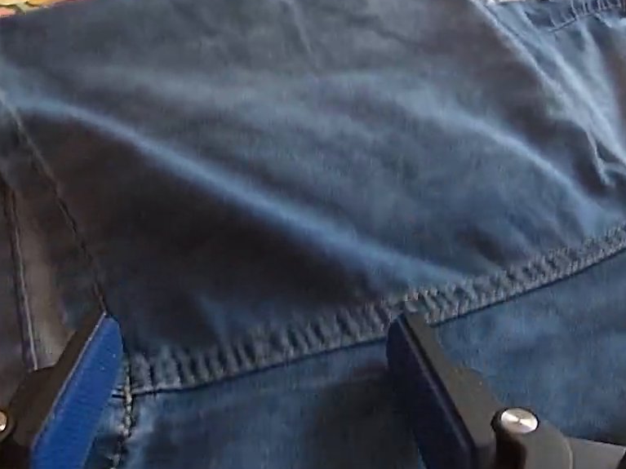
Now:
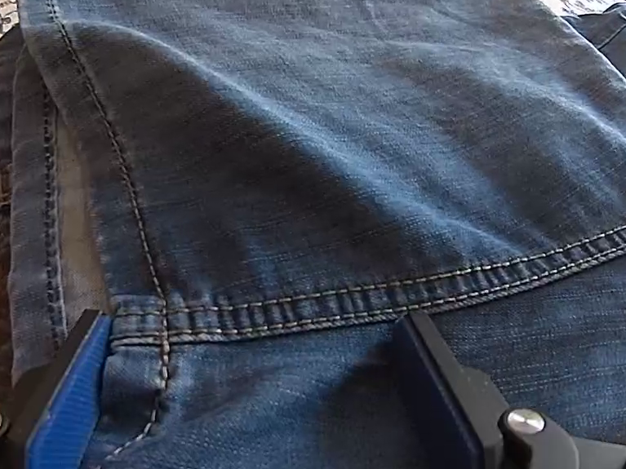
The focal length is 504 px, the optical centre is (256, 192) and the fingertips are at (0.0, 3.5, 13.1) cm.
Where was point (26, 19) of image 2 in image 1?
out of view
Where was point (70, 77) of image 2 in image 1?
[20, 159]
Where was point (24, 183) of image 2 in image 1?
out of view
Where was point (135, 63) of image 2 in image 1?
[79, 139]
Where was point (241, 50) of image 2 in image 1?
[177, 108]
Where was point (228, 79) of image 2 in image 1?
[167, 143]
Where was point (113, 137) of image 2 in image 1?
[66, 213]
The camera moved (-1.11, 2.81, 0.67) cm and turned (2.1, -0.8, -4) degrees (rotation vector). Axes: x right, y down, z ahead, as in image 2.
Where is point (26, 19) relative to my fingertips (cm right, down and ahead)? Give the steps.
Match in image 1: out of view, so can't triangulate
Depth ≈ 16.2 cm
Right of the camera ≈ -8.4 cm
Down from the camera ≈ -6.3 cm
From the fingertips = (right, down, depth) - fingertips = (-8.4, -6.3, 16.2) - (0.0, 3.5, 13.1) = (-8.4, -9.8, 3.1) cm
Between the fingers? no
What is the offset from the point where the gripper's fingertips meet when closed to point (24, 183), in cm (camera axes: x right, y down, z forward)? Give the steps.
Match in image 1: out of view, so can't triangulate
Depth ≈ 14.7 cm
Right of the camera ≈ -7.3 cm
Down from the camera ≈ -0.3 cm
From the fingertips = (right, down, depth) - fingertips = (-7.3, -0.3, 14.7) - (0.0, 3.5, 13.1) = (-7.3, -3.8, 1.6) cm
Between the fingers? no
